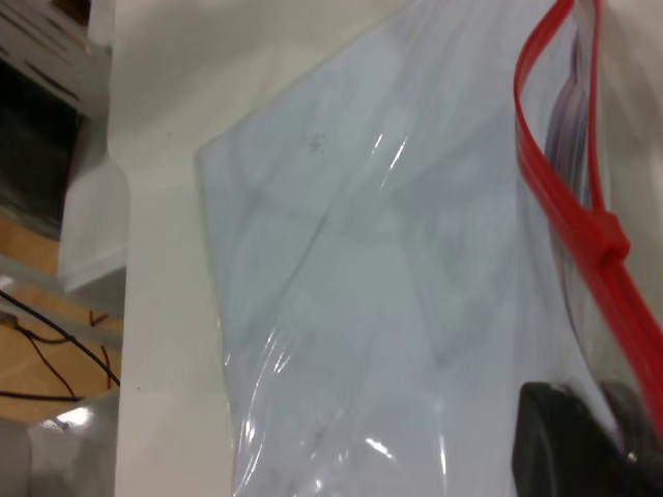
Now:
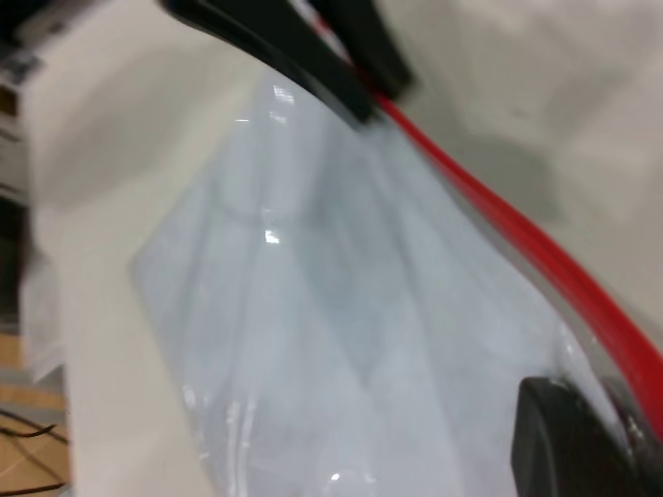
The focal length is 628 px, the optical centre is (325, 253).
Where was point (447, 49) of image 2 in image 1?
out of view
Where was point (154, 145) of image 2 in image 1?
[272, 75]
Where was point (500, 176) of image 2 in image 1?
out of view
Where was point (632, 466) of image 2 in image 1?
on the gripper
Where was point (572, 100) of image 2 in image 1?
out of view
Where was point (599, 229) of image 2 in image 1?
out of view
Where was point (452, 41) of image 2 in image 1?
out of view
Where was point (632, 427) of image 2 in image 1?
on the gripper
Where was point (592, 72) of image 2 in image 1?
out of view
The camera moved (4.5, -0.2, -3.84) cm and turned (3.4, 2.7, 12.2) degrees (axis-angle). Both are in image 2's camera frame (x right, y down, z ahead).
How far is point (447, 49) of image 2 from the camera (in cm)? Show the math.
In image 1: out of view, so can't triangulate
Depth ≈ 29.8 cm
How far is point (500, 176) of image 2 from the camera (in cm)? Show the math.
In image 1: out of view, so can't triangulate
Depth ≈ 26.2 cm
